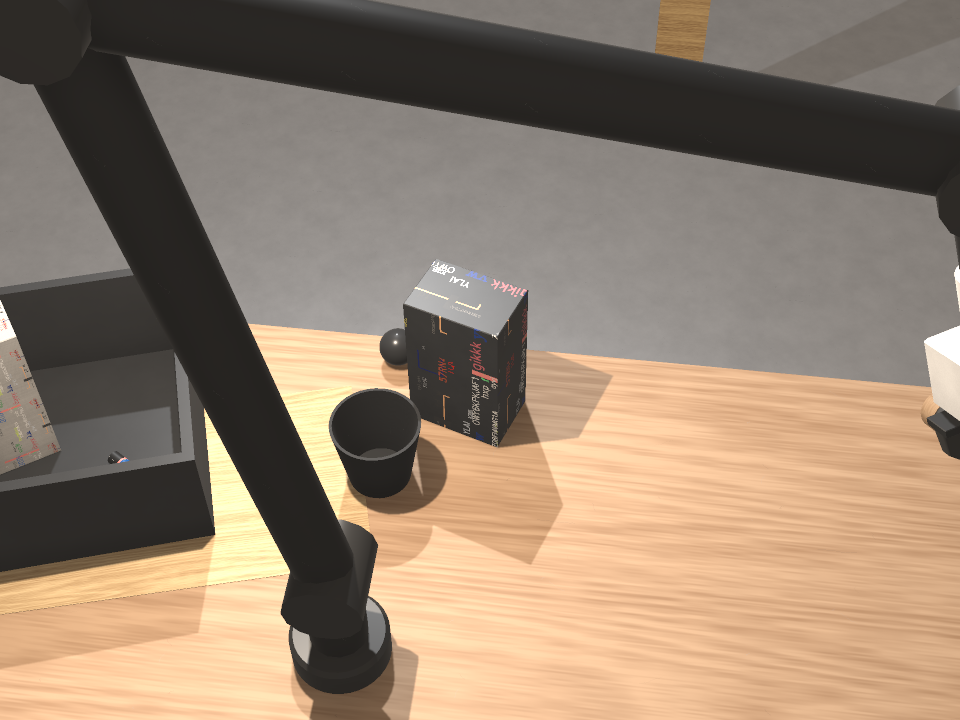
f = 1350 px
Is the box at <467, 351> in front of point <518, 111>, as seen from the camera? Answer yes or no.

No

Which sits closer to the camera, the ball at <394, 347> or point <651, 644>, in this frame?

Point <651, 644>

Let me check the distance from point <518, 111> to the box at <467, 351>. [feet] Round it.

~2 ft

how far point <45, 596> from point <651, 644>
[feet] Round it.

~2 ft

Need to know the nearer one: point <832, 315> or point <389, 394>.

Point <389, 394>

